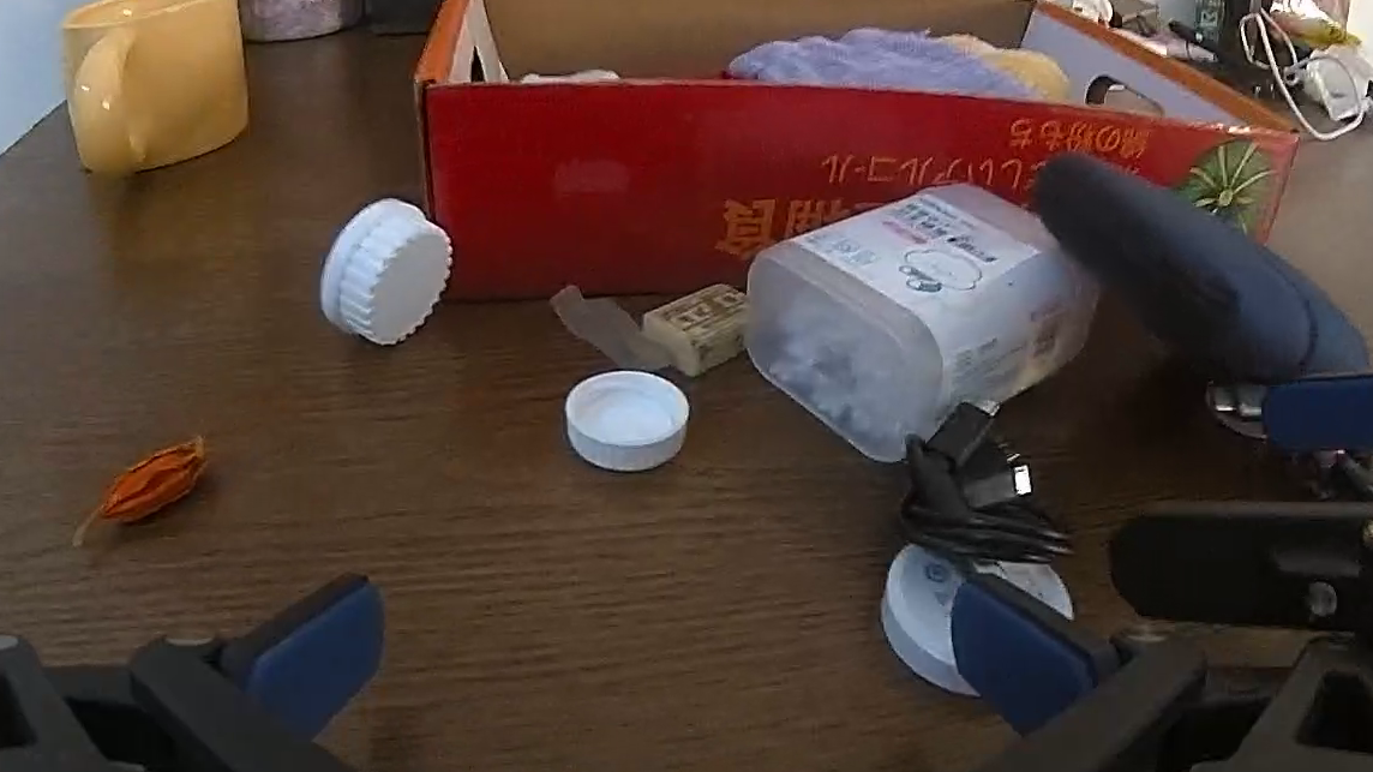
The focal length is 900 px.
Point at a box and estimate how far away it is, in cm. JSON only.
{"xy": [652, 180], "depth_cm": 26.0}
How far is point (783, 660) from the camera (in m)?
0.171
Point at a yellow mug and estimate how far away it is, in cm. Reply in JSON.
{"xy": [151, 61], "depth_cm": 34.3}
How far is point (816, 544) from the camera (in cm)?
19.9
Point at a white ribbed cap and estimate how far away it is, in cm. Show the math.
Location: (385, 273)
Edges: (357, 334), (415, 206)
Size in pixels = sqrt((415 - 357)^2 + (334 - 206)^2) = 141 px
Real size: about 3.9 cm
Distance from the camera = focal length * real size / size in pixels = 900 * 3.9 / 141 = 24.9 cm
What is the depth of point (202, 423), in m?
0.222
